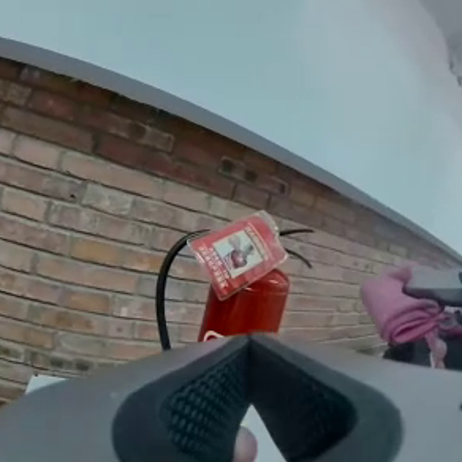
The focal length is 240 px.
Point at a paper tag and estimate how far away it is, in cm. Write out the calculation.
Pixel: (239, 253)
Edges: (227, 226), (256, 279)
Apparent size = √((256 - 227)² + (279 - 226)²) = 60 px
True size ≈ 8.8 cm
Depth = focal length · true size / apparent size = 240 · 8.8 / 60 = 35.2 cm
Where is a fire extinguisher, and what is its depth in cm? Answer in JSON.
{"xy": [253, 309], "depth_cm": 33.5}
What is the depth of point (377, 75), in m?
0.761
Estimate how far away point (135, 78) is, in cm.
38.9
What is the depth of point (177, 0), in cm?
40.8
